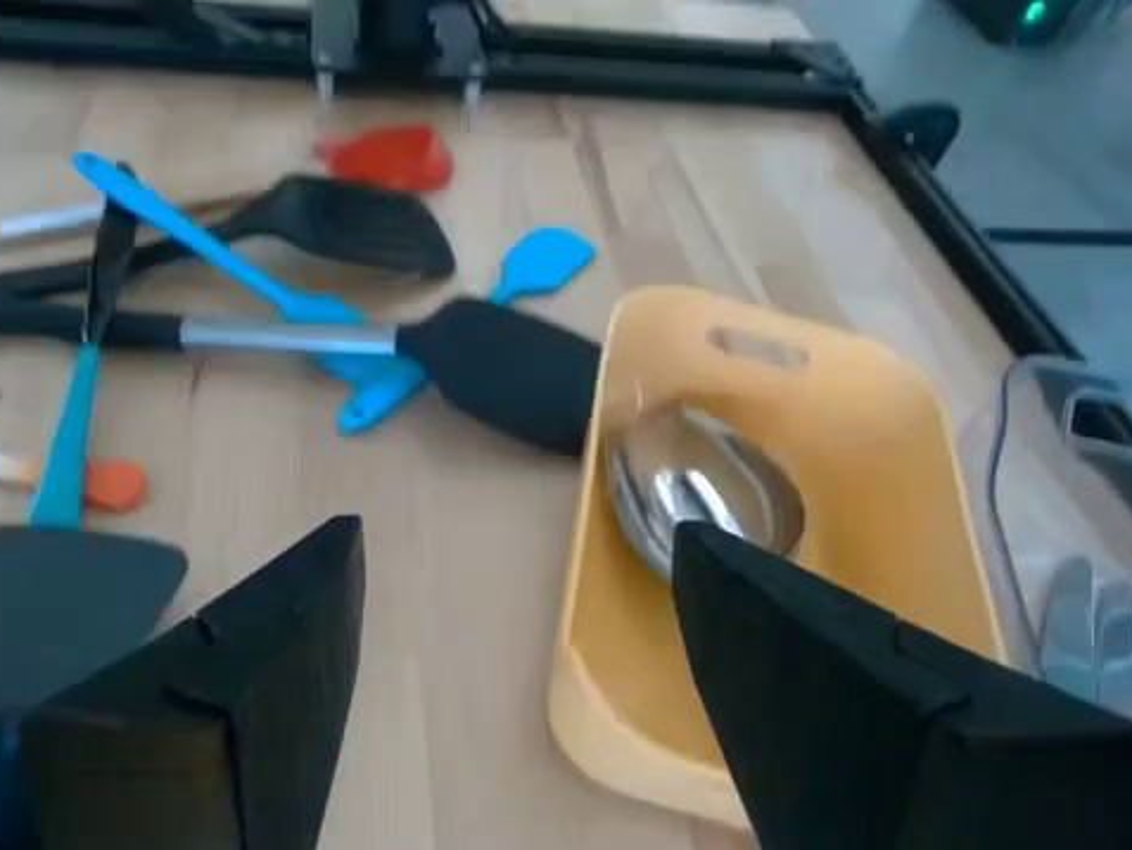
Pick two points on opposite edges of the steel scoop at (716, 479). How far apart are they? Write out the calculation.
Real size ≈ 7.0 cm
Edge pixels: (613, 501), (778, 467)
Size in the image = √((778 - 613)² + (501 - 467)²) = 168 px
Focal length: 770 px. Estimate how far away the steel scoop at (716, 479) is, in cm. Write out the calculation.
Depth = focal length × real size / size in the image = 770 × 7.0 / 168 = 32.1 cm
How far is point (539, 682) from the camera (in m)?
0.305
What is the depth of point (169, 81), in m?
0.534
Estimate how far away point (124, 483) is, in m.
0.331
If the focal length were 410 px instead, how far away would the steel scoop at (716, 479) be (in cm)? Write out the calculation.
Depth = focal length × real size / size in the image = 410 × 7.0 / 168 = 17.1 cm
